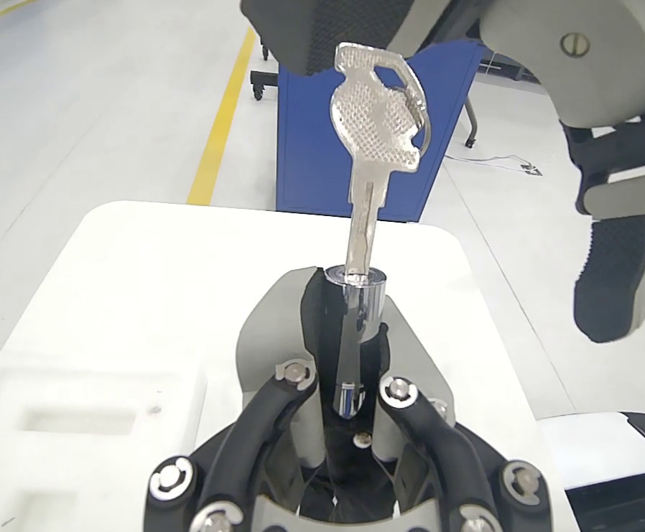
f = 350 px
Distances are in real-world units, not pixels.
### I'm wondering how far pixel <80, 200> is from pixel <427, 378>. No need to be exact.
A string stretched from pixel <427, 378> to pixel <80, 200> would measure 1.7m.

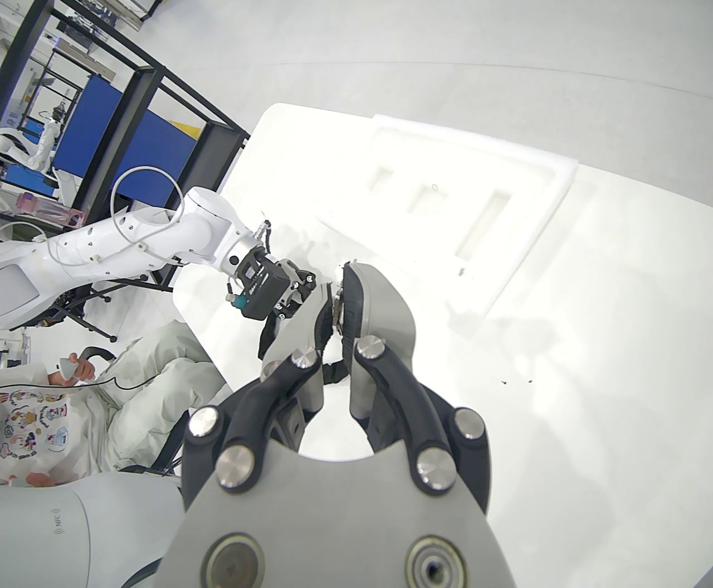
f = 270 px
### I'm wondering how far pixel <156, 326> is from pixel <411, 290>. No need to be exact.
A string stretched from pixel <411, 290> to pixel <156, 326> would measure 2.1m.

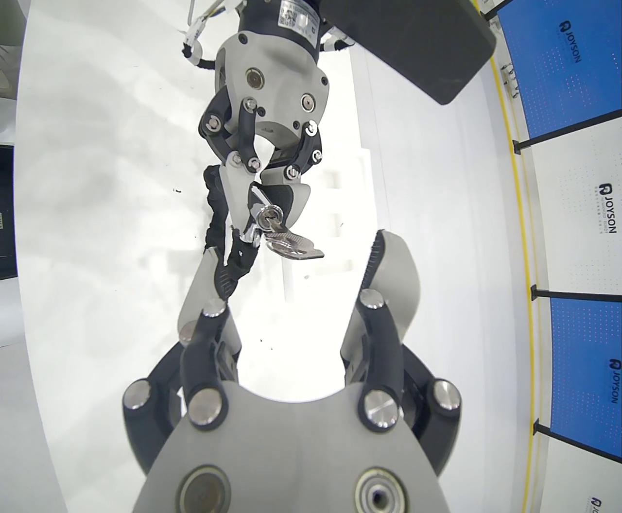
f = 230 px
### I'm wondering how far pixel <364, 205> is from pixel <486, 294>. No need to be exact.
A string stretched from pixel <486, 294> to pixel <364, 205> would measure 1.9m.

